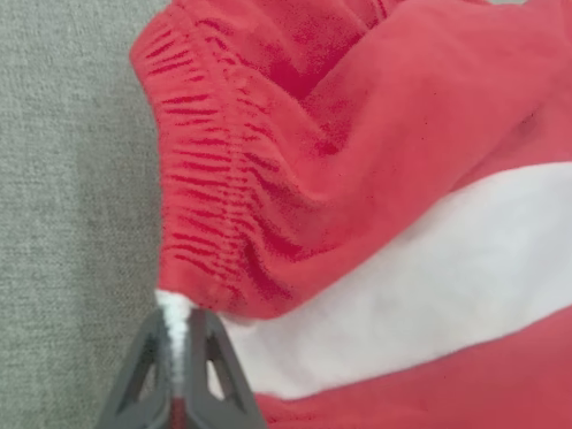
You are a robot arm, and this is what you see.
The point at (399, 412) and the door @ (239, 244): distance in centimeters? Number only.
not in the image
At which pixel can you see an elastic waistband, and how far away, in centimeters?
(195, 186), 11.3 centimeters
